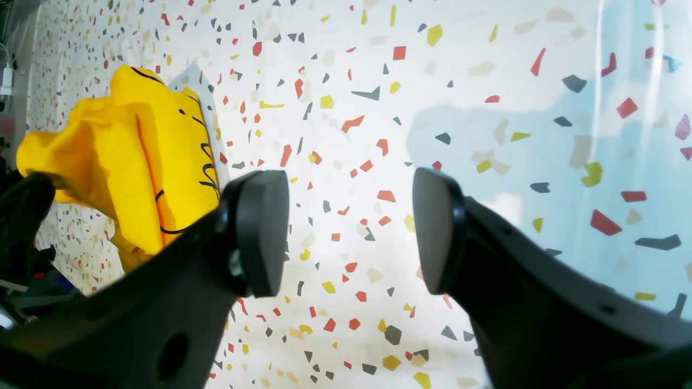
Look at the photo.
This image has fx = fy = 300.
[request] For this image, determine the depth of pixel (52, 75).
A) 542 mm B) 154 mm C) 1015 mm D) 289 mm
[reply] A)
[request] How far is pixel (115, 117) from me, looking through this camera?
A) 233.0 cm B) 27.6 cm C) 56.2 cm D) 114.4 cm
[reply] B)
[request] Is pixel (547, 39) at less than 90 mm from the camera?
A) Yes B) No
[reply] B)
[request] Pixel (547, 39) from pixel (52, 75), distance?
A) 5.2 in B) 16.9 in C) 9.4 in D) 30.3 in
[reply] D)
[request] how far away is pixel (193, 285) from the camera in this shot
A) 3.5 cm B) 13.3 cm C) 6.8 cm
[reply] C)
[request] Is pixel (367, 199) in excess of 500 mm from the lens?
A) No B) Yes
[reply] A)
